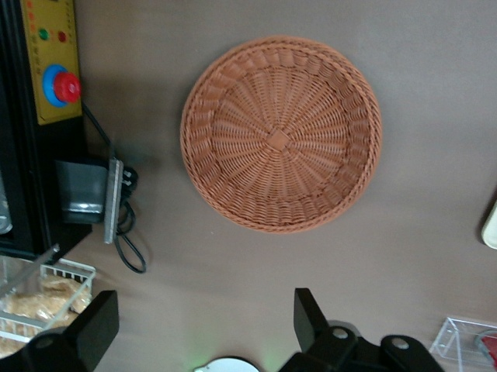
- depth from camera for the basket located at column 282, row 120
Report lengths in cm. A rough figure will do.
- 47 cm, roughly.
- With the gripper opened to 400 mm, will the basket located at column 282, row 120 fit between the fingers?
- yes
